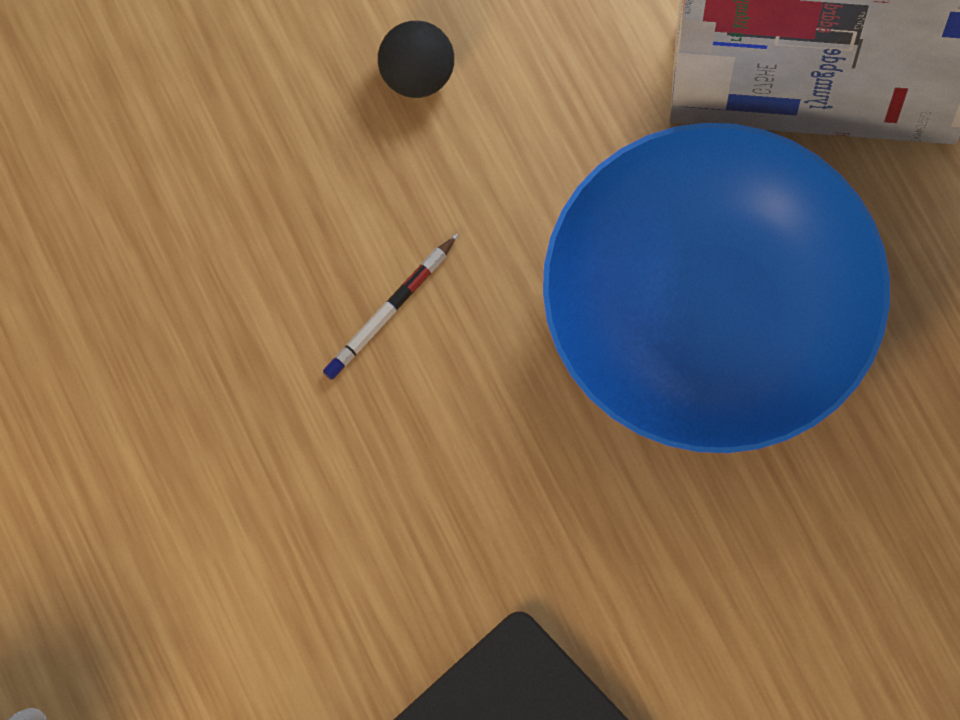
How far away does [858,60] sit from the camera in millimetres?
1521

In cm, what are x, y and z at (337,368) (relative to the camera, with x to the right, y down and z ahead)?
(-7.7, 0.5, 158.6)

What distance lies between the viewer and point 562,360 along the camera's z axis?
1542 mm

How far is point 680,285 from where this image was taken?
5.247 ft

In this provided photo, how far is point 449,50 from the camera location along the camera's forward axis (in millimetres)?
1611

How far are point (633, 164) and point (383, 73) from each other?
0.487ft

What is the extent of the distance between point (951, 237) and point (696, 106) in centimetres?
15.8

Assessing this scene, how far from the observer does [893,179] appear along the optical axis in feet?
5.311

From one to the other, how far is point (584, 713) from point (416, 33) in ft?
1.252

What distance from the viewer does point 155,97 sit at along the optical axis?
1.639m

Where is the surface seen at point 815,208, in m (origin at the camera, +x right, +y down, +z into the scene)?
(0.182, -0.082, 1.588)

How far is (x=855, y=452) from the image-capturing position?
62.02 inches

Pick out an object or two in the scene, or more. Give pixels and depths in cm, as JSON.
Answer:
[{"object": "bowl", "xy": [716, 288], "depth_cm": 159.8}, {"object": "pencil", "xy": [388, 309], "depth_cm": 159.4}]

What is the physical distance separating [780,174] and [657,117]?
8.4cm

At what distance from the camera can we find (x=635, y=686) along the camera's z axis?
1541mm
